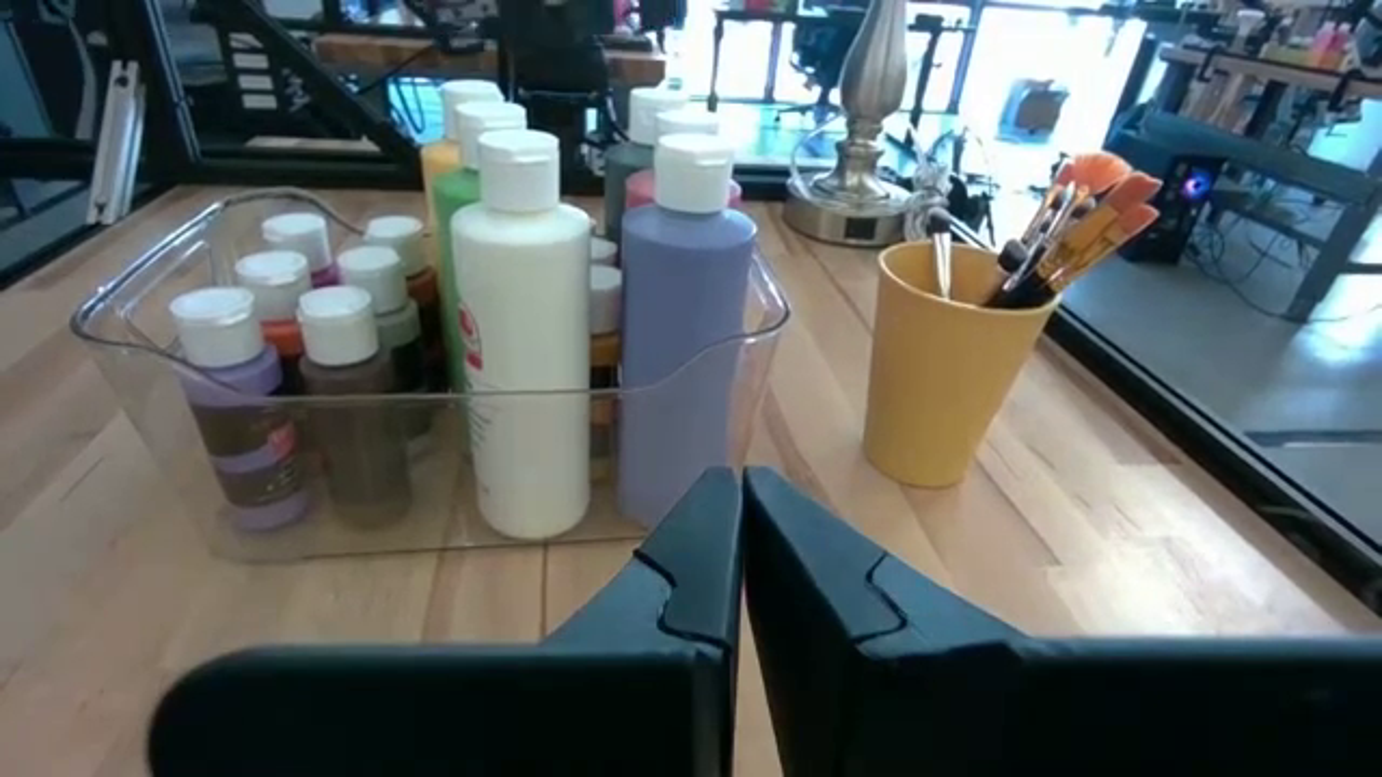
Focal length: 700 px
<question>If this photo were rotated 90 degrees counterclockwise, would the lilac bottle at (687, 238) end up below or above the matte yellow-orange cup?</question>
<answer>Below.</answer>
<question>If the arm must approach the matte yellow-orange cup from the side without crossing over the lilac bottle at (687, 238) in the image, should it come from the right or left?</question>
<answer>Right.</answer>
